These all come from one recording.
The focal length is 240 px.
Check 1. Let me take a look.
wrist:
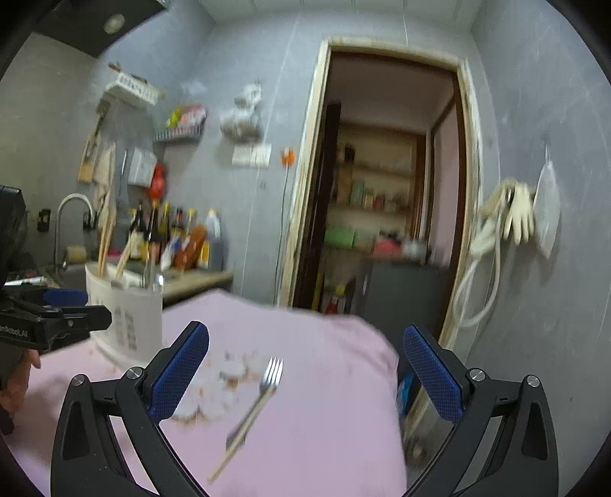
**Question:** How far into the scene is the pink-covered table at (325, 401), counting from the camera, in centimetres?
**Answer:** 28.1 cm

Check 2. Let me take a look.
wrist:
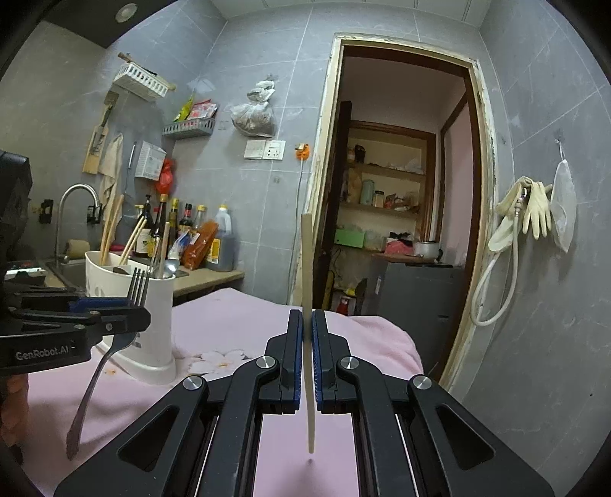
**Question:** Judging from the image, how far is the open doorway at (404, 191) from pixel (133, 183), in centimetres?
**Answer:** 212.8 cm

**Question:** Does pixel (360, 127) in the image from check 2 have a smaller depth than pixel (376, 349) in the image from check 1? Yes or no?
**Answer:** no

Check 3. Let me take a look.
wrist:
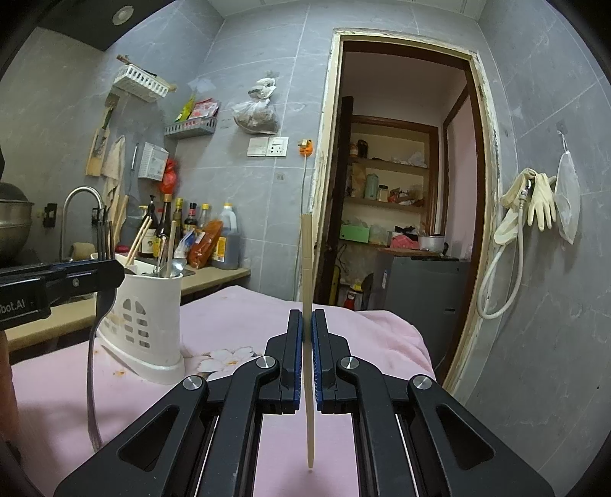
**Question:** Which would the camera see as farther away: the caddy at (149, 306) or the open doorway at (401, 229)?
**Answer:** the open doorway

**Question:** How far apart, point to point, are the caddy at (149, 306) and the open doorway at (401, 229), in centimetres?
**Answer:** 205.6 cm

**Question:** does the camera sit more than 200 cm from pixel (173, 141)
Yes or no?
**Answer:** no

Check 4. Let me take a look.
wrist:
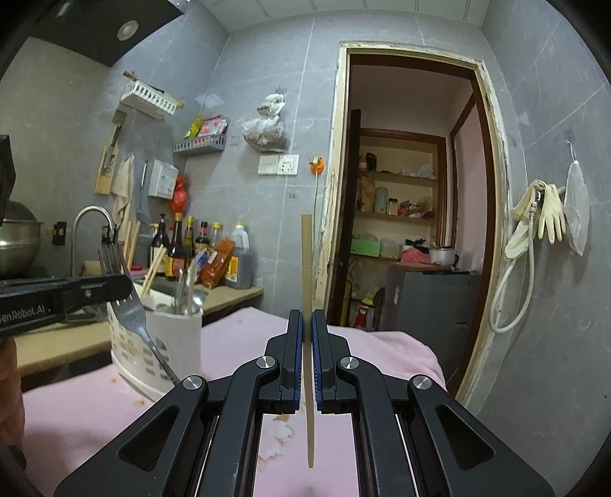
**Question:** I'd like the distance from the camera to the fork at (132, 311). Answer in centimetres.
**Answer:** 13.6 cm

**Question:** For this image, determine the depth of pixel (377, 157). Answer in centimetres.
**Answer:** 207.5 cm

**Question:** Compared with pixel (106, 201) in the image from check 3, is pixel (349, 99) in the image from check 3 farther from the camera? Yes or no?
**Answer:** yes

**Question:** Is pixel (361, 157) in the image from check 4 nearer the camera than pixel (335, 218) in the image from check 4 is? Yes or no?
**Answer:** no

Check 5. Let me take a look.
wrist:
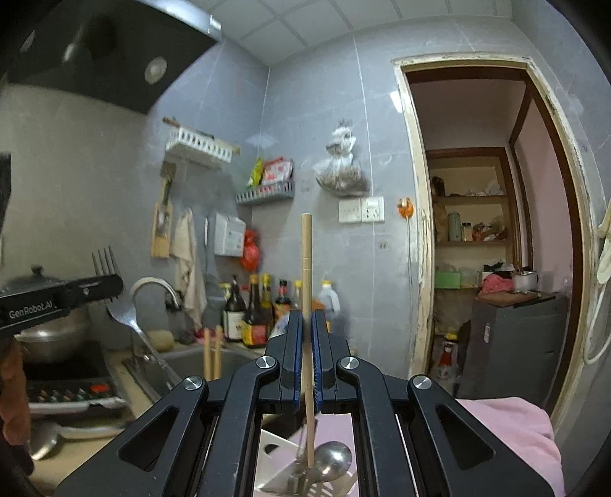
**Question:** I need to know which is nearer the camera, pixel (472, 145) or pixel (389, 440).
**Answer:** pixel (389, 440)

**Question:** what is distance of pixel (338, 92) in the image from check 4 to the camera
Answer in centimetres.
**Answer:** 83.7 cm

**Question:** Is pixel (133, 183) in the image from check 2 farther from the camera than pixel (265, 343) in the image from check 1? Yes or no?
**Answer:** yes

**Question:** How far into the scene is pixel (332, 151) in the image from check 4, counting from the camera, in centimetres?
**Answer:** 85.8 cm

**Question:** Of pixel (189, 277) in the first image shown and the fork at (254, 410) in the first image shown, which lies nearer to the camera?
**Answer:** the fork at (254, 410) in the first image shown

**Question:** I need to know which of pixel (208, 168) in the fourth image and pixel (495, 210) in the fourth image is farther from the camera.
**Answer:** pixel (208, 168) in the fourth image

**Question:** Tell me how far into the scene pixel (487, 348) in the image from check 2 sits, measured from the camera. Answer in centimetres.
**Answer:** 69.6 cm

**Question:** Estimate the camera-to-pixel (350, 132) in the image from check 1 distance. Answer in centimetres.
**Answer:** 209.6 cm

